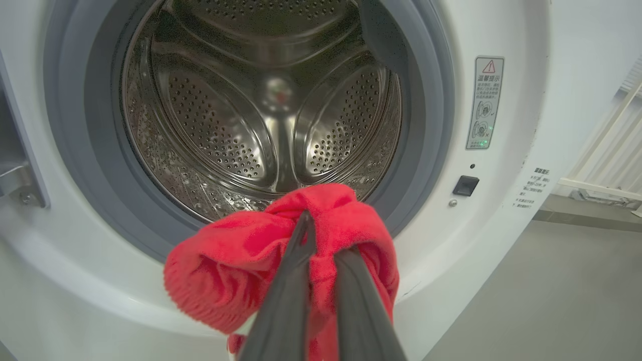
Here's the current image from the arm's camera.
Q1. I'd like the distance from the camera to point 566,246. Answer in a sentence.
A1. From the lens, point 566,246 is about 1.228 meters away.

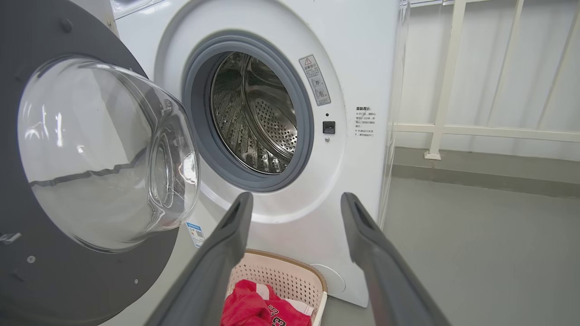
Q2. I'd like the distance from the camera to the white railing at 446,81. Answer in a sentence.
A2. From the lens, the white railing at 446,81 is about 0.986 meters away.

